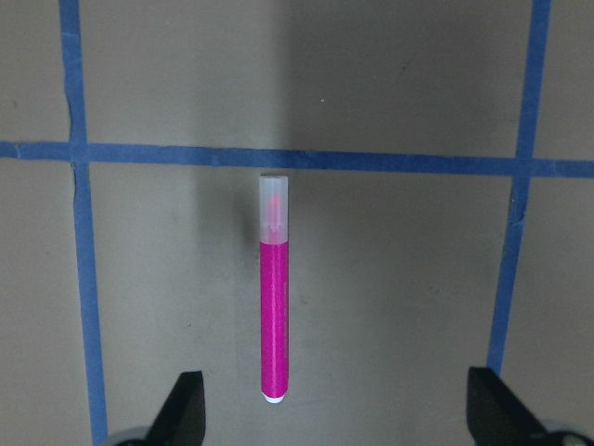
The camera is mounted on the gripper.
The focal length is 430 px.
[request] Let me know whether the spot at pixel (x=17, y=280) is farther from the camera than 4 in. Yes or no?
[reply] yes
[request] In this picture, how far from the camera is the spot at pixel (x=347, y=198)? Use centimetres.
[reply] 23.6
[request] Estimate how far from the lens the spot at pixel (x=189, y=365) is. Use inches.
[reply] 10.1
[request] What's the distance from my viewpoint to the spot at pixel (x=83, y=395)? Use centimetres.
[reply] 25.7
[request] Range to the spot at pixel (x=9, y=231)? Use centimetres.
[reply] 23.3
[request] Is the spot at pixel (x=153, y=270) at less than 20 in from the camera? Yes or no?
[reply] yes
